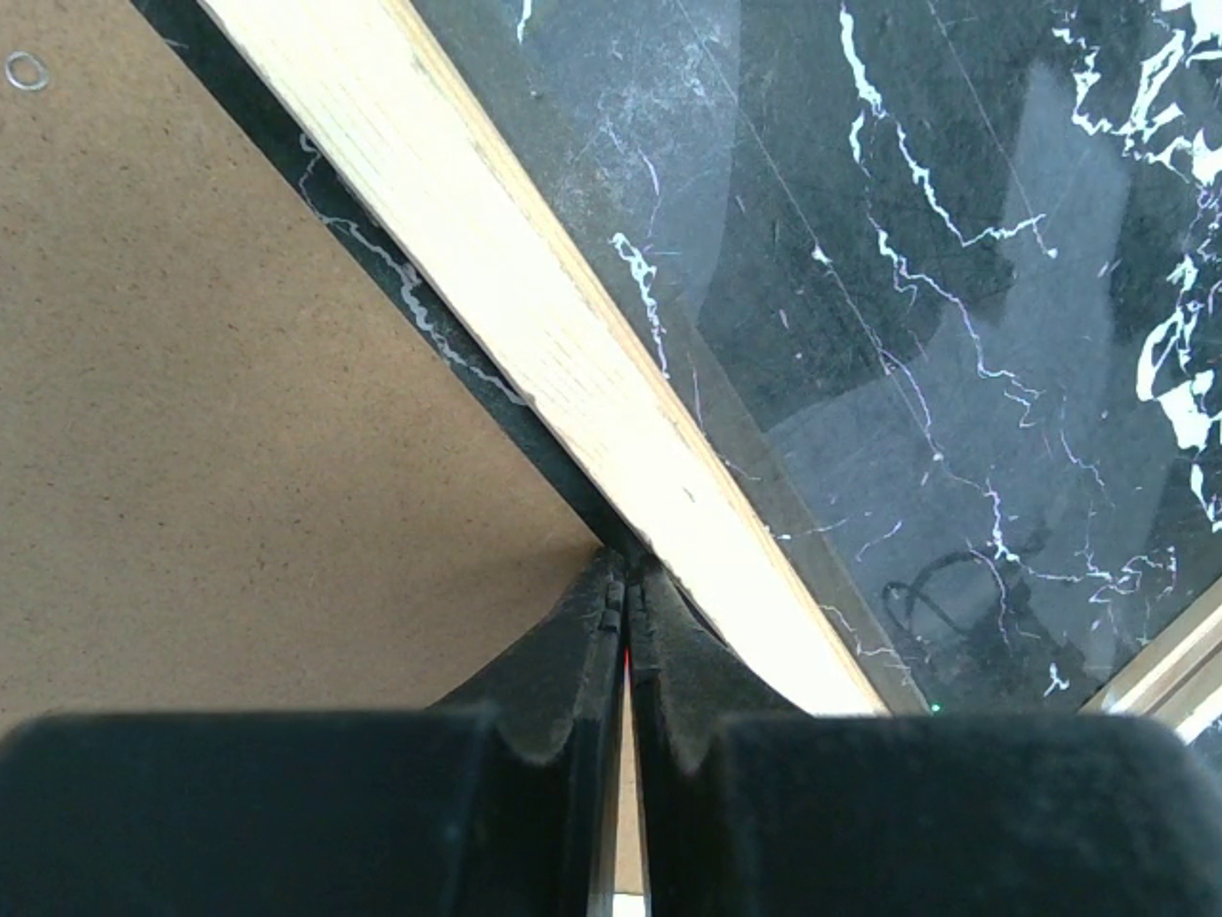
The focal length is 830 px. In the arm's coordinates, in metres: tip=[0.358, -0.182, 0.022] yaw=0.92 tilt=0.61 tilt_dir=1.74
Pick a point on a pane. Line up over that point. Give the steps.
Pane: pixel (1018, 247)
Going straight down, the gripper lands at: (620, 561)
Gap right in the picture ~ 0.089 m
Gap up in the picture ~ 0.049 m
Picture right, in the arm's axes = (cos(yaw), sin(yaw)) = (cos(0.92), sin(0.92)) = (0.606, 0.796)
Picture up, in the arm's axes = (-sin(yaw), cos(yaw)) = (-0.796, 0.606)
Move = gap right * picture right + gap up * picture up = 0.089 * (0.606, 0.796) + 0.049 * (-0.796, 0.606) = (0.015, 0.101) m
Goal = tip + move = (0.358, -0.182) + (0.015, 0.101) = (0.373, -0.081) m
Length of the move = sqrt(0.015**2 + 0.101**2) = 0.102 m
Lined up before moving (within 0.02 m)? 0.102 >= 0.02, so no
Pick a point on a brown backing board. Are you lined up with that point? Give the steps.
Brown backing board: pixel (197, 507)
Going straight down, the gripper lands at: (620, 561)
Gap right in the picture ~ -0.064 m
Gap up in the picture ~ 0.027 m
Picture right, in the arm's axes = (cos(yaw), sin(yaw)) = (cos(0.92), sin(0.92)) = (0.606, 0.796)
Picture up, in the arm's axes = (-sin(yaw), cos(yaw)) = (-0.796, 0.606)
Move = gap right * picture right + gap up * picture up = -0.064 * (0.606, 0.796) + 0.027 * (-0.796, 0.606) = (-0.060, -0.035) m
Goal = tip + move = (0.358, -0.182) + (-0.060, -0.035) = (0.298, -0.217) m
Length of the move = sqrt((-0.060)**2 + (-0.035)**2) = 0.069 m
Lined up (within 0.02 m)? 0.069 >= 0.02, so no
